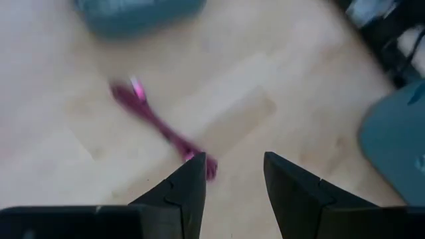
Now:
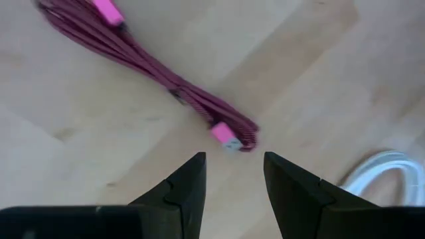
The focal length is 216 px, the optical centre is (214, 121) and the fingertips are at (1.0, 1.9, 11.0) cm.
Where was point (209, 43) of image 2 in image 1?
[189, 112]
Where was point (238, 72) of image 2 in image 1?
[205, 129]
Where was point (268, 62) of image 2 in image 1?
[224, 126]
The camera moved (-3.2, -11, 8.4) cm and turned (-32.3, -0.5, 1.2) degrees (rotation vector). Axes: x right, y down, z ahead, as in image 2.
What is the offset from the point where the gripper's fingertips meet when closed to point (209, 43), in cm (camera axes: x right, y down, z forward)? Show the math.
Same point in image 1: (189, 112)
Lens distortion: small
Without the rotation = (189, 112) rotated by (32.3, 0.5, -1.2) degrees = (184, -28)
Disparity in y = -28 - 43 = -71 px
Pixels from centre = -28 - 121 = -149 px
Depth = (focal length * move down - pixels from centre * move ahead) / disparity = (216 * (-11) - (-149) * 8.4) / (-71) = (-2376 - (-1251.6)) / (-71) = -1124.4 / (-71) = 15.8 cm
Right of the camera = (x - centre x) * depth / focal length = (209 - 214) * 15.8 / 216 = -0.4 cm
Down from the camera = (y - centre y) * depth / focal length = (43 - 121) * 15.8 / 216 = -5.7 cm
From the fingertips = (right, down, depth) - fingertips = (-0.4, -5.7, 15.8) - (1.0, 1.9, 11.0) = (-1.4, -7.6, 4.8) cm
Between the fingers? no
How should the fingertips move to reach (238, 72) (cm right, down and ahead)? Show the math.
Same point in image 1: (205, 129)
Lens distortion: small
Without the rotation = (205, 129) rotated by (32.3, 0.5, -1.2) degrees = (204, -4)
Disparity in y = -4 - 72 = -76 px
Pixels from centre = -4 - 121 = -125 px
Depth = (focal length * move down - pixels from centre * move ahead) / disparity = (216 * (-11) - (-125) * 8.4) / (-76) = (-2376 - (-1050)) / (-76) = -1326 / (-76) = 17.4 cm
Right of the camera = (x - centre x) * depth / focal length = (238 - 214) * 17.4 / 216 = 1.9 cm
Down from the camera = (y - centre y) * depth / focal length = (72 - 121) * 17.4 / 216 = -3.9 cm
From the fingertips = (right, down, depth) - fingertips = (1.9, -3.9, 17.4) - (1.0, 1.9, 11.0) = (0.9, -5.8, 6.4) cm
Between the fingers? no
